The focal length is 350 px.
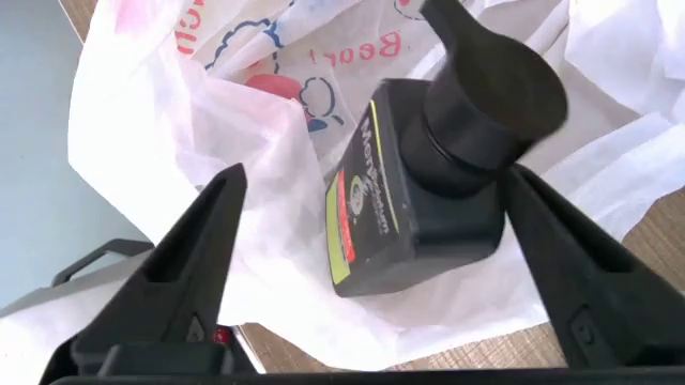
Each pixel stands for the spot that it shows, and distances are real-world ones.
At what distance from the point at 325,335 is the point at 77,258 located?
3.126 feet

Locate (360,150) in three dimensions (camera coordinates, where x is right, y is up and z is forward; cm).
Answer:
(0.6, 1.5, 12.8)

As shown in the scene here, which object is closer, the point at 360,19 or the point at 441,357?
the point at 441,357

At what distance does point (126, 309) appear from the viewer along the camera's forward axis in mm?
70

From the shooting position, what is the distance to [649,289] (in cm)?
7.1

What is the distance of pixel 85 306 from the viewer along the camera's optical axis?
788 millimetres

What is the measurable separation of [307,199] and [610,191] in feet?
0.445

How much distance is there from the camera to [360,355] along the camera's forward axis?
17.9cm

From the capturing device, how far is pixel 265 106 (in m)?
0.191

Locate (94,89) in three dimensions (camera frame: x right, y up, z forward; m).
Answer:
(-0.097, 0.039, 0.134)

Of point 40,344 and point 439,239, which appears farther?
point 40,344

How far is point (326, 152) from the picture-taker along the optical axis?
0.689 feet

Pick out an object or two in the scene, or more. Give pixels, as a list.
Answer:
- bottle (416,203)

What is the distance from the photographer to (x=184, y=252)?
8.8 centimetres

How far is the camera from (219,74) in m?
0.193

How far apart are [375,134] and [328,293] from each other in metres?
0.097

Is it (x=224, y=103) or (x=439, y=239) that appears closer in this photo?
(x=439, y=239)
